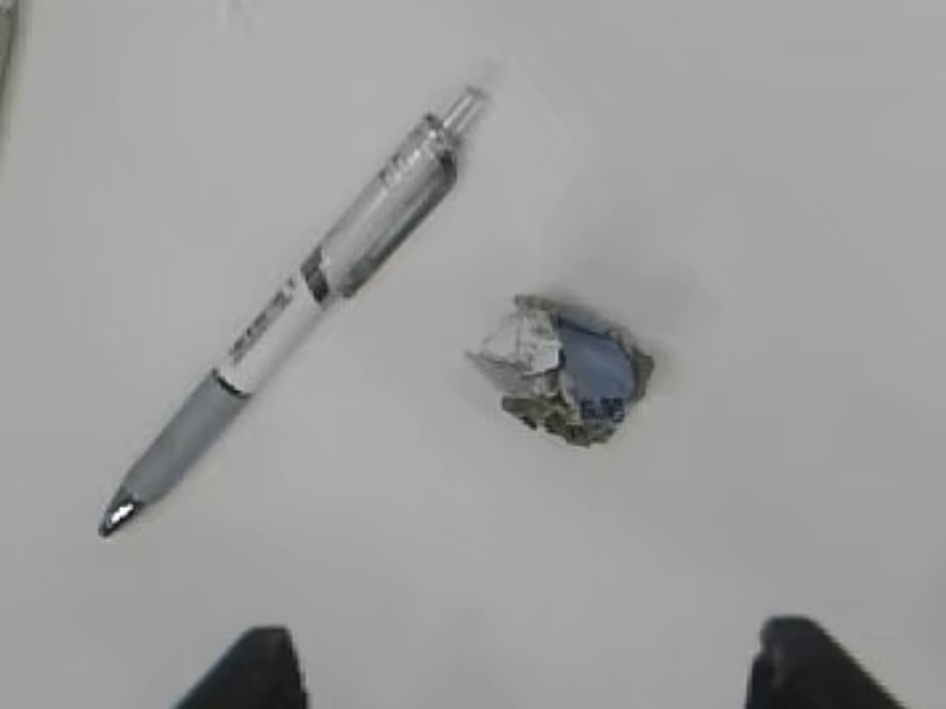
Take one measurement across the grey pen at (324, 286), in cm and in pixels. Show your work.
Actual span ≈ 14.6 cm
Edges: (121, 527), (485, 97)
Apparent span = sqrt((485 - 121)^2 + (527 - 97)^2) = 563 px
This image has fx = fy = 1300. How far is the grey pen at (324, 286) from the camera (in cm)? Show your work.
Depth = focal length * actual span / apparent span = 1300 * 14.6 / 563 = 33.7 cm
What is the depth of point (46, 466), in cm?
34.8
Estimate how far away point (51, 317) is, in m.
0.342
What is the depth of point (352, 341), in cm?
32.9
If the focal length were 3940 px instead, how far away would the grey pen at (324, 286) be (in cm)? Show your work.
Depth = focal length * actual span / apparent span = 3940 * 14.6 / 563 = 102.2 cm
